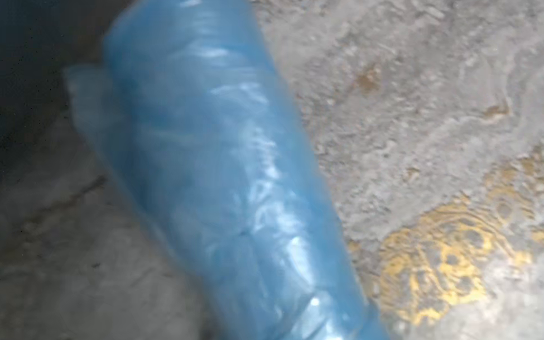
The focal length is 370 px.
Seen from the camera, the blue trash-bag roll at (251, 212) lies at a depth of 8 centimeters.
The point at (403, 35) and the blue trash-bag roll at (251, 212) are 7 centimeters apart.
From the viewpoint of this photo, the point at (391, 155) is 10 centimeters away.
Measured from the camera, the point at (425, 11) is 11 centimeters away.
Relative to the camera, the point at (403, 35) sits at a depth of 11 centimeters.
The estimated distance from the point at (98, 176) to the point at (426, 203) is 9 centimeters.
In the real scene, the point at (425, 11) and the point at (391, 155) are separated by 4 centimeters, point to point.
